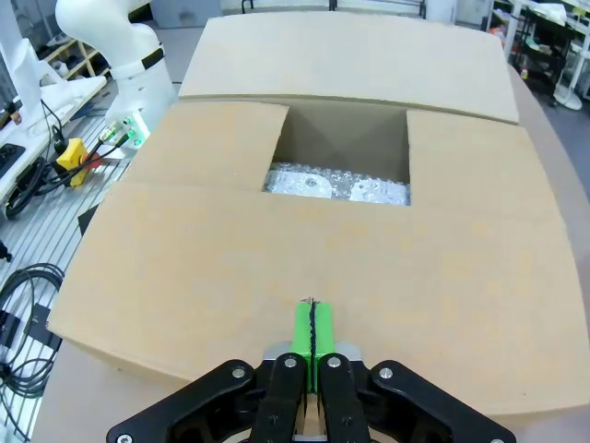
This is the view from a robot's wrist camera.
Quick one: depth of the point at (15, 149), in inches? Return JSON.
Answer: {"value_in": 25.4}
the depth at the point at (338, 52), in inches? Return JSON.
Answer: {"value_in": 11.7}
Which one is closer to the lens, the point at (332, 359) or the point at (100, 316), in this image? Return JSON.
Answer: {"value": "point at (332, 359)"}
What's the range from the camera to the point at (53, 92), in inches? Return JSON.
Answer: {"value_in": 32.2}
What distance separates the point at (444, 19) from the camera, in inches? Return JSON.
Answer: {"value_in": 111.7}
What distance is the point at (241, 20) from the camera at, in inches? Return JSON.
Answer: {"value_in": 12.9}
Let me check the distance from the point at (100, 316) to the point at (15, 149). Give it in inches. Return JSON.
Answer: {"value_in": 33.0}
